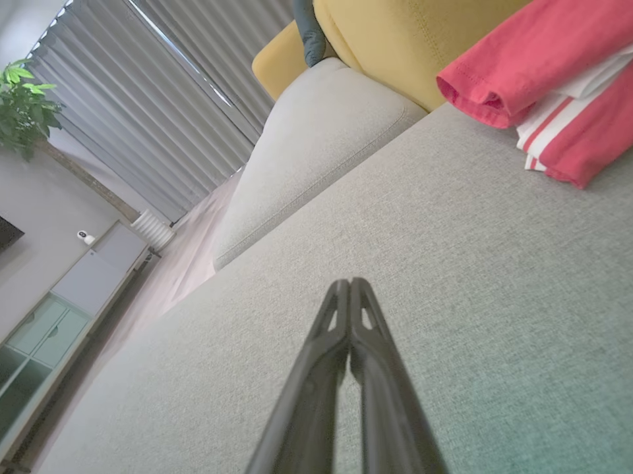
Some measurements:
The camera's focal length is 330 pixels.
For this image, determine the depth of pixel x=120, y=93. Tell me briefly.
In this image, the depth of pixel x=120, y=93 is roughly 358.6 cm.
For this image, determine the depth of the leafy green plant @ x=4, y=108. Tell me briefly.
In this image, the depth of the leafy green plant @ x=4, y=108 is roughly 278.7 cm.
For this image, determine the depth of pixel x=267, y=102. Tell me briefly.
In this image, the depth of pixel x=267, y=102 is roughly 362.3 cm.
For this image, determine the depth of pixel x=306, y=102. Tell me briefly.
In this image, the depth of pixel x=306, y=102 is roughly 125.0 cm.
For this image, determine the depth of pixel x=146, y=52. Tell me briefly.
In this image, the depth of pixel x=146, y=52 is roughly 340.2 cm.
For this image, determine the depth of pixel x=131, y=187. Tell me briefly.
In this image, the depth of pixel x=131, y=187 is roughly 407.9 cm.
